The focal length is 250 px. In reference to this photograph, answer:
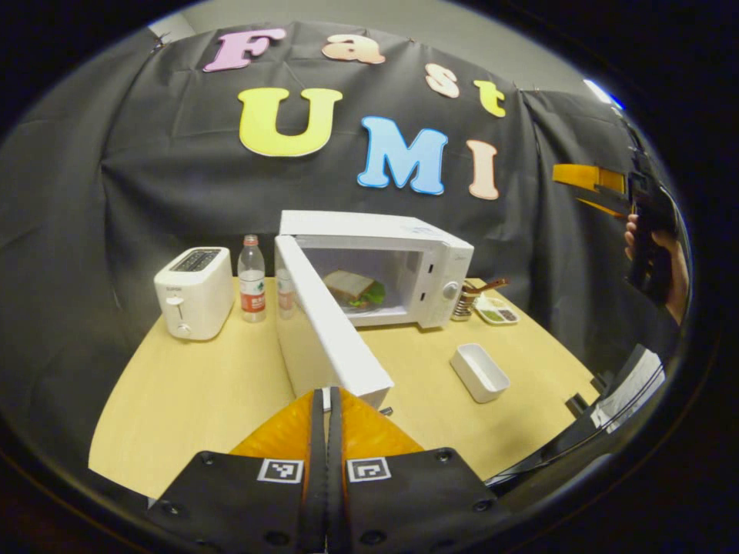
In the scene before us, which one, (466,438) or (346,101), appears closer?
(466,438)

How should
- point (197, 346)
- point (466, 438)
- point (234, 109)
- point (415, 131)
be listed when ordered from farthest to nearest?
point (415, 131), point (234, 109), point (197, 346), point (466, 438)

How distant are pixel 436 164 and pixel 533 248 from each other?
27.01 inches

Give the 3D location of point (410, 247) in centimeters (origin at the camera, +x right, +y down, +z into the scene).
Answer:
(9.1, -7.3, 52.9)

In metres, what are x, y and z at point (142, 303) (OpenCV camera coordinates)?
(-0.840, 0.111, 0.627)

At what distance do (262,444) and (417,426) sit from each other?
382 mm

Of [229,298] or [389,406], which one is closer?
[389,406]

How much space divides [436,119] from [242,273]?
0.967m

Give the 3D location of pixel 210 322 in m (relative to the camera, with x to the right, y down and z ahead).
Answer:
(-0.338, 0.113, 0.441)

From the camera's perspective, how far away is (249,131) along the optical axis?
22.62 inches

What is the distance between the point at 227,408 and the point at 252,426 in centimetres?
6.0

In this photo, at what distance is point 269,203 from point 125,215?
0.529m

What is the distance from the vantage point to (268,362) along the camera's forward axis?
44.4 cm

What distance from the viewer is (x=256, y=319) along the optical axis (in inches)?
21.91

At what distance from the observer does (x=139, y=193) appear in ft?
1.590

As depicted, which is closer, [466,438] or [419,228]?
[466,438]

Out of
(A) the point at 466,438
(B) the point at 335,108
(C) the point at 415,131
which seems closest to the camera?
(A) the point at 466,438

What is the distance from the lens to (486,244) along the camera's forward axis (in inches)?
40.16

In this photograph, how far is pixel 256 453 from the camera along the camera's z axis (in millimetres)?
65

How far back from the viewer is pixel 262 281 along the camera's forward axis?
547mm

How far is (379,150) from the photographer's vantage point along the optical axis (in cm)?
77.2

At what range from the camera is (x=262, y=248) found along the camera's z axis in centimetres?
74.6

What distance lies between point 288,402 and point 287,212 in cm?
53.4
